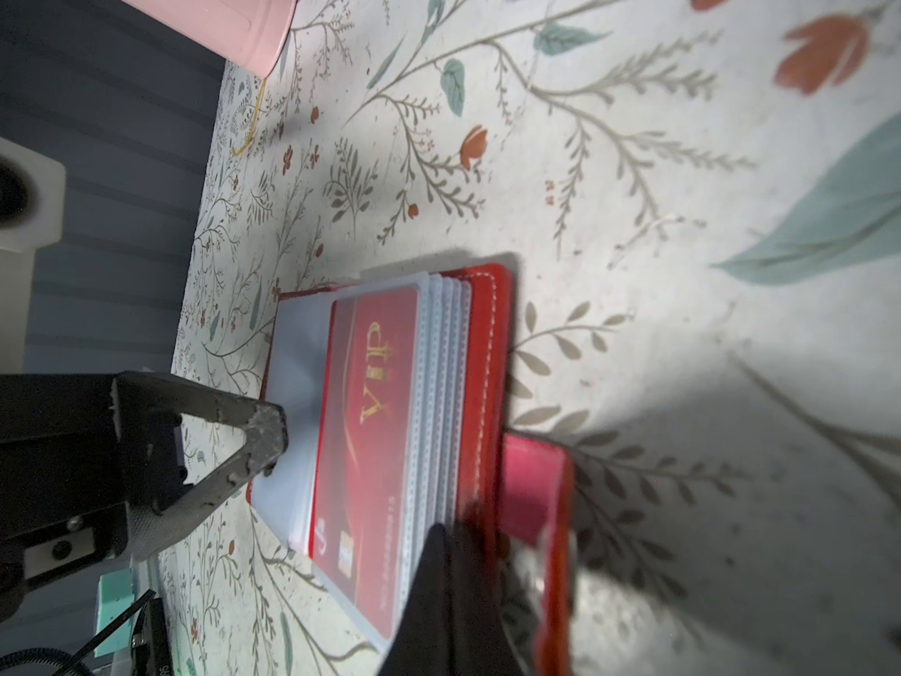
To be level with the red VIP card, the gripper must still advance 1.0 centimetres.
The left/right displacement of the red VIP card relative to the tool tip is 2.6 centimetres to the left.
